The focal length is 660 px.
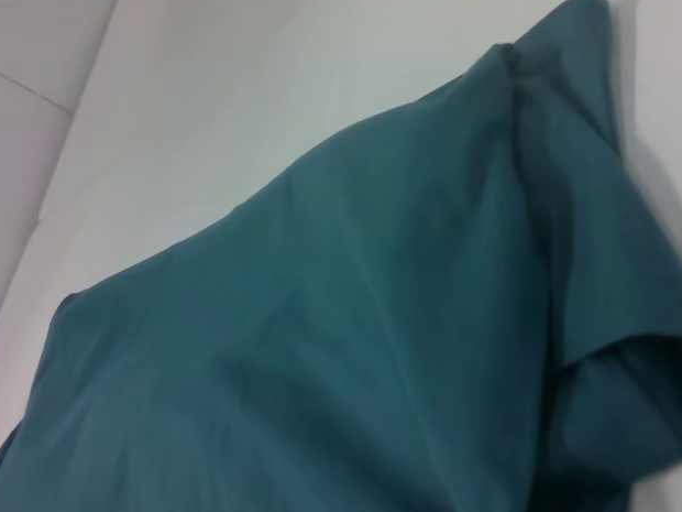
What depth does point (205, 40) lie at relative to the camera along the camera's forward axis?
0.683 metres

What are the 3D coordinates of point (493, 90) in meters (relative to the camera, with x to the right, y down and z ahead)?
(0.061, -0.066, 0.267)

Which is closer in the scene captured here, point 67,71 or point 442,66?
point 442,66

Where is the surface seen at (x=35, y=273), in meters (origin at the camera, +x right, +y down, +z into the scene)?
(-0.376, 0.022, 0.832)

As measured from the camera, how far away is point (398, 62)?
15.06 inches

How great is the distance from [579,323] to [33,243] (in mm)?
846

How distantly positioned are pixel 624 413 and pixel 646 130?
0.345 feet

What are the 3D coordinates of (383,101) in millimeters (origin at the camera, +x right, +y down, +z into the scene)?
(24, -87, 377)

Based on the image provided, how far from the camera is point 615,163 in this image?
0.230 meters

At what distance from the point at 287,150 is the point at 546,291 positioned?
255mm

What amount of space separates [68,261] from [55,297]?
43mm

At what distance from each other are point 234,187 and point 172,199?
0.360 feet

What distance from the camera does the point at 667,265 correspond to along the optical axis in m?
0.202

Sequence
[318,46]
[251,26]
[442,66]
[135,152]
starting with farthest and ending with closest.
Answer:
[135,152], [251,26], [318,46], [442,66]

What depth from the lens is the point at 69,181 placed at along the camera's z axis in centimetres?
88.6

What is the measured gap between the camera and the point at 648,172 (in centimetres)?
23.1

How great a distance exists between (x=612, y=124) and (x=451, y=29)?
13.8 cm

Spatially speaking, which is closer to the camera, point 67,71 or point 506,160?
point 506,160

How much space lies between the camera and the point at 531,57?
27.9 centimetres

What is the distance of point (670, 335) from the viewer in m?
0.190

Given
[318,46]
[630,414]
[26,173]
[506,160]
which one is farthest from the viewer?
[26,173]

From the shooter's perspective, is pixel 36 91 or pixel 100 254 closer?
pixel 100 254

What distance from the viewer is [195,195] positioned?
534 mm
